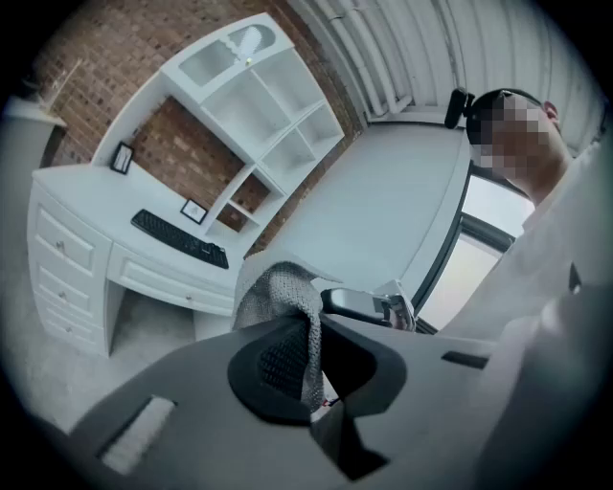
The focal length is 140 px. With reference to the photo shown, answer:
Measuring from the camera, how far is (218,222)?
0.915 metres

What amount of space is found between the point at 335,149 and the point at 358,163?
0.291 metres

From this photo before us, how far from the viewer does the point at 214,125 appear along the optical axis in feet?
1.975

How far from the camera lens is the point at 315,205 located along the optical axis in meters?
1.193

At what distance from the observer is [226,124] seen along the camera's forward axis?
2.205 ft

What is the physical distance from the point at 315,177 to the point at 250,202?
62.4 centimetres

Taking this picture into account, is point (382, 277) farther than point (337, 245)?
No

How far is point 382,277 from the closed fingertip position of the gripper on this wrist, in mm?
739

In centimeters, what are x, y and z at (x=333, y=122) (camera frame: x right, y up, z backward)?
(18.2, 85.5, -83.4)

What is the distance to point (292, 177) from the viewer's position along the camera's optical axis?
103.8 centimetres

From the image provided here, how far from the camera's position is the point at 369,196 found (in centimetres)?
98.0

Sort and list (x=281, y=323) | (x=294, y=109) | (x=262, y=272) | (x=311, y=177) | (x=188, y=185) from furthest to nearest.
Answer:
(x=311, y=177) → (x=294, y=109) → (x=188, y=185) → (x=262, y=272) → (x=281, y=323)

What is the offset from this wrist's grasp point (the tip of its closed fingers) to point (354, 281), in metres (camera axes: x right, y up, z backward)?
(0.258, -0.160, -0.674)

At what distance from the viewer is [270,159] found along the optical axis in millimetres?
921

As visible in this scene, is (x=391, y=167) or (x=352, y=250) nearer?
(x=352, y=250)

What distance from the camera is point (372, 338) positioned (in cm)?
6.5

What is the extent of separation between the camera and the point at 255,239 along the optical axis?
0.949 metres

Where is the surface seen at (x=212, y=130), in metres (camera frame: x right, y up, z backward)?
(-0.592, 0.705, -0.660)

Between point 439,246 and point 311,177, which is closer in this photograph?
point 439,246

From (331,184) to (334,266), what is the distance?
744 mm

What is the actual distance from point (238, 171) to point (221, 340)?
110.2 cm

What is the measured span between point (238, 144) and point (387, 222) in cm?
101.5

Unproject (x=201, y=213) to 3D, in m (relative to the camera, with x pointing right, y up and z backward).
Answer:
(-0.691, 0.198, -0.809)

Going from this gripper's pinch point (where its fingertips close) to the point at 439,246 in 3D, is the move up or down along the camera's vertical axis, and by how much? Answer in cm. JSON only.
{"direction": "up", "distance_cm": 4.2}

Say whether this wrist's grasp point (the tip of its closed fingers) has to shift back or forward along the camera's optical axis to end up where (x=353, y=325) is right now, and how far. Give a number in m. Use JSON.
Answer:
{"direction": "back", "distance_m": 0.026}

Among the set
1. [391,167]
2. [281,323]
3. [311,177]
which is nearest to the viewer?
[281,323]

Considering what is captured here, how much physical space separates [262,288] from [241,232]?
1.054 meters
